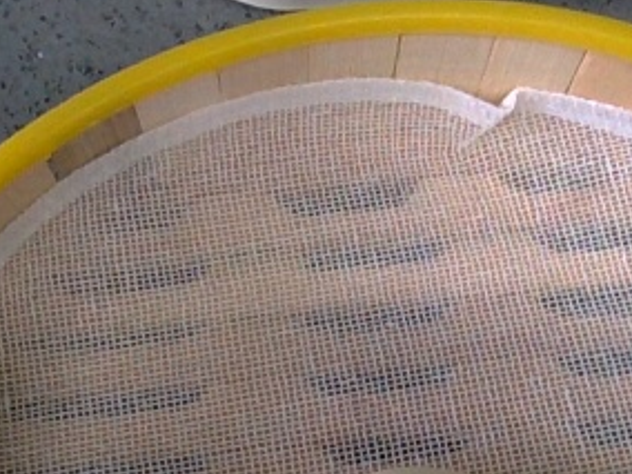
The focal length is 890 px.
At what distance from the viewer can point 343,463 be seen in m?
0.170

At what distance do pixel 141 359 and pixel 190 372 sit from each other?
10mm

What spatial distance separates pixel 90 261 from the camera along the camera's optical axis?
0.176 m

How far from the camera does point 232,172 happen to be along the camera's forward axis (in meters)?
0.187

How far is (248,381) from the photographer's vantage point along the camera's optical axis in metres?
0.176

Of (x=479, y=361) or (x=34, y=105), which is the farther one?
(x=34, y=105)

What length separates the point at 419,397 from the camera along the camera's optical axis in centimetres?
17.6

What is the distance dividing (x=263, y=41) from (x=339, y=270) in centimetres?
4.9

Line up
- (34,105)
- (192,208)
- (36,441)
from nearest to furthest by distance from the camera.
(36,441)
(192,208)
(34,105)

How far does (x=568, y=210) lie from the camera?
7.63 inches

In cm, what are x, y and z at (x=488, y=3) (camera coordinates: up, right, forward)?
(4.5, 3.3, 17.9)

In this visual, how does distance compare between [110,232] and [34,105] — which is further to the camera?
[34,105]

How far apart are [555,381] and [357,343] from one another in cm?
4.0

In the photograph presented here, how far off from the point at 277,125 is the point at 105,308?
0.168 ft

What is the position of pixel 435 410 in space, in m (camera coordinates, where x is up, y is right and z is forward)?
(-0.034, 0.023, 0.175)

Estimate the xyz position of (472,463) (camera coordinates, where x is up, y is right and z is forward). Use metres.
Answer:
(-0.044, 0.030, 0.171)

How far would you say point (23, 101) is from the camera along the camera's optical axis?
236mm

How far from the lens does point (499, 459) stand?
6.74 inches

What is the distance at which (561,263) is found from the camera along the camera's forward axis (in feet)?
0.624

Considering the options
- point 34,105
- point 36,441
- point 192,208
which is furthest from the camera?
point 34,105

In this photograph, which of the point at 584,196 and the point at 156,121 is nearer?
the point at 156,121

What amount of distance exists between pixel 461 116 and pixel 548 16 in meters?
0.026
